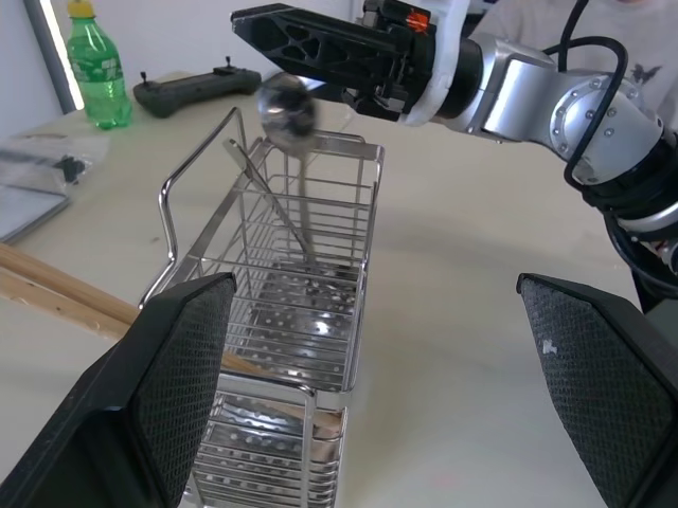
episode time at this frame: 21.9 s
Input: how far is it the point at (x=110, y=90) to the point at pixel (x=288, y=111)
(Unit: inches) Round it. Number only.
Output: 20
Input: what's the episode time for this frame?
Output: The episode time at this frame is 21.9 s.
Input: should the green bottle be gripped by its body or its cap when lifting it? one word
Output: Body
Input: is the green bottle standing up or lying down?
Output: The green bottle is standing upright.
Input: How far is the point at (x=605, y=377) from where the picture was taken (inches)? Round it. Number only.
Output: 3
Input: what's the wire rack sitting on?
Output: the white tabletop
